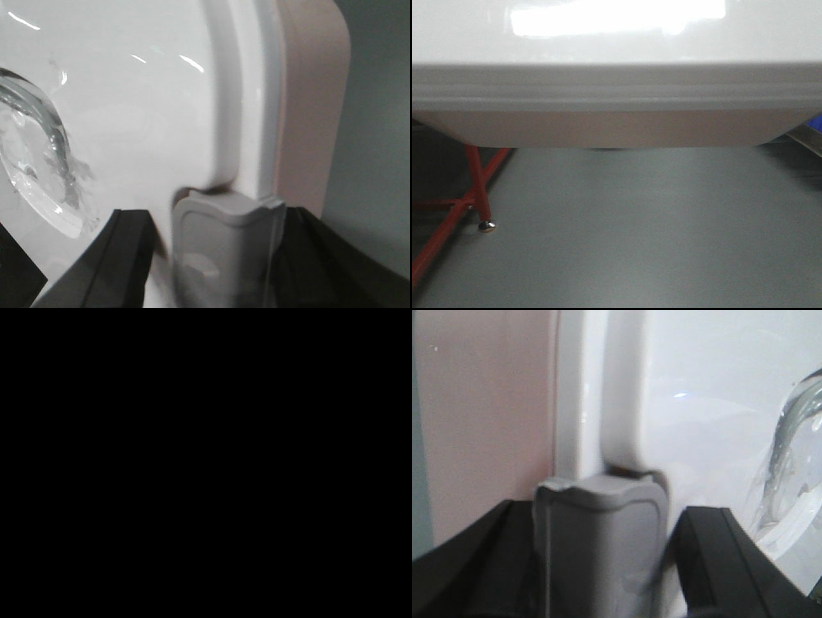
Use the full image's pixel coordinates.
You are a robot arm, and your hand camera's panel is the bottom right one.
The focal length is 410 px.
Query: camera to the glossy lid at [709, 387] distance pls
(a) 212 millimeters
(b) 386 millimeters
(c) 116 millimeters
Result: c
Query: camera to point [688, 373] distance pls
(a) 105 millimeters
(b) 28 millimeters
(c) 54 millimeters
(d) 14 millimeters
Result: a
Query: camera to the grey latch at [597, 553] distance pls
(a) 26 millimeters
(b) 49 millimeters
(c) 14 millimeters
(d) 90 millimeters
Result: d
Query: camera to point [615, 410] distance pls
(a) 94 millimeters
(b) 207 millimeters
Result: a
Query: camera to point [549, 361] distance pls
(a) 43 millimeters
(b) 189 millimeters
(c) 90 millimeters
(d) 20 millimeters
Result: c
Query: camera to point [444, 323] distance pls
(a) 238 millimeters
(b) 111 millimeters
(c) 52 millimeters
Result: b
